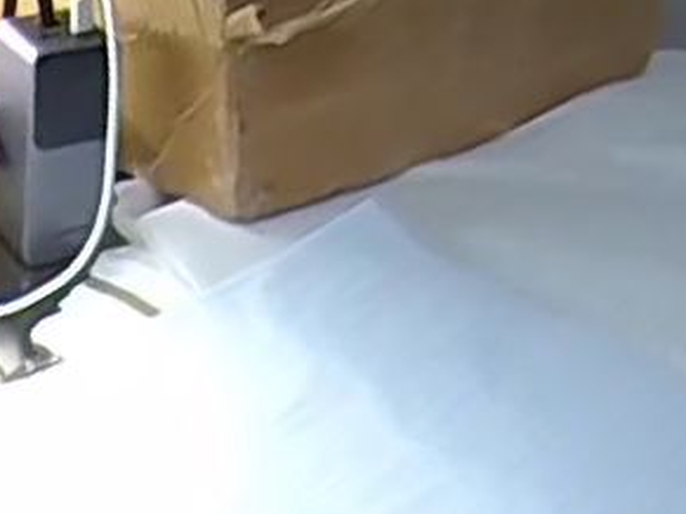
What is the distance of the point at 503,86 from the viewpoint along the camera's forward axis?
3.288 ft

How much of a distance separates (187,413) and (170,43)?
226 mm

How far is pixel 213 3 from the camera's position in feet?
2.66

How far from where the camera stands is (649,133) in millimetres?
1190

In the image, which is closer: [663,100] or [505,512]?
[505,512]

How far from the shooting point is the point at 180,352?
759 mm

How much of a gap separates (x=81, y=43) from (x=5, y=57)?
0.07 metres

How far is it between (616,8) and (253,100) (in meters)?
0.34

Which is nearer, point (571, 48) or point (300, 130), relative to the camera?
point (300, 130)

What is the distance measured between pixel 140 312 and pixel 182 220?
94 mm

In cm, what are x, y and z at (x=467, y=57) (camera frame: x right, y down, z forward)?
(7.7, -12.3, 96.5)

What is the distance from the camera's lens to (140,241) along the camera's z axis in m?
0.85

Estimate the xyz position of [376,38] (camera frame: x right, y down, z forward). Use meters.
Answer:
(0.019, -0.124, 0.881)

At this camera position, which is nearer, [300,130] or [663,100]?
[300,130]

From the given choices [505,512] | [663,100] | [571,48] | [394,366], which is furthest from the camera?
[663,100]

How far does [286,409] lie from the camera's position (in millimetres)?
736

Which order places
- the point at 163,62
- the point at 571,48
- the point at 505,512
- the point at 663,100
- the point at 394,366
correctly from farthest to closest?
the point at 663,100
the point at 571,48
the point at 163,62
the point at 394,366
the point at 505,512

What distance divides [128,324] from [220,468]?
0.395ft

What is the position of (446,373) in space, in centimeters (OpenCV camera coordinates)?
(4.9, 5.5, 74.8)

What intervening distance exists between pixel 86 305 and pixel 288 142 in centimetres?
15.1

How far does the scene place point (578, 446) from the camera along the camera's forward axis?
709mm

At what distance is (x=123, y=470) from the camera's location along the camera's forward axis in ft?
2.26

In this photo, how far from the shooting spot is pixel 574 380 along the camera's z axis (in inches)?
29.67
